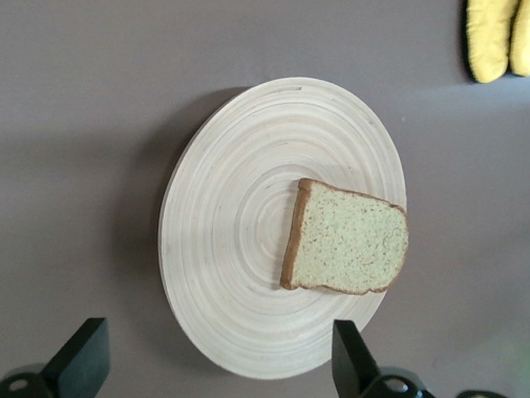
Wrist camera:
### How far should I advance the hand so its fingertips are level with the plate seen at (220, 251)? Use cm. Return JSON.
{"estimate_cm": 23.0}

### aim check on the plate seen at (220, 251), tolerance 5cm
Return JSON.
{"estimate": true}

